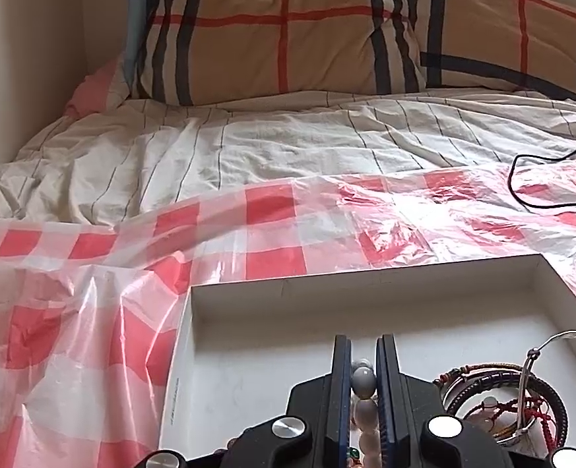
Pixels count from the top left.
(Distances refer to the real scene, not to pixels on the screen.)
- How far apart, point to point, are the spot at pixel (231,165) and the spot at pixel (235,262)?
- About 25.5 cm, straight-line.
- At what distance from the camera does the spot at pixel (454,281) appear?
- The depth is 30.3 cm.
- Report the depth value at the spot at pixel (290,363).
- Roughly 27.6 cm.
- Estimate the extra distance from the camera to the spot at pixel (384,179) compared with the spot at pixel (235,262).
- 10.3 cm behind.
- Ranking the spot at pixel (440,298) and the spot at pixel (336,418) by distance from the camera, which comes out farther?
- The farther one is the spot at pixel (440,298).
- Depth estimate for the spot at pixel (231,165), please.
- I'd estimate 61.6 cm.
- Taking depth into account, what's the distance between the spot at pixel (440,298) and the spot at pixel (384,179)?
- Just about 23.1 cm.
